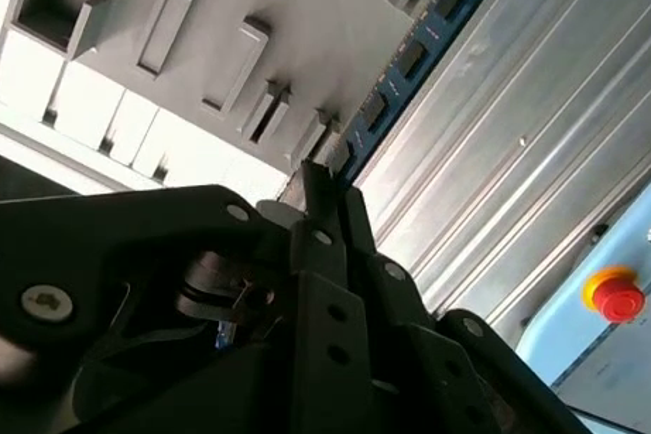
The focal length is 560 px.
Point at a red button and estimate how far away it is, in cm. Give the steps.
Pixel: (617, 297)
Edge pixels: (601, 282), (636, 317)
Span in the image = √((636 − 601)² + (317 − 282)²) = 49 px
Physical span ≈ 3.1 cm
Depth = focal length × physical span / span in the image = 560 × 3.1 / 49 = 35.4 cm
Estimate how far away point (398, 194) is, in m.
0.390
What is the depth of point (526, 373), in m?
0.116
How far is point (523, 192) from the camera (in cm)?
38.6
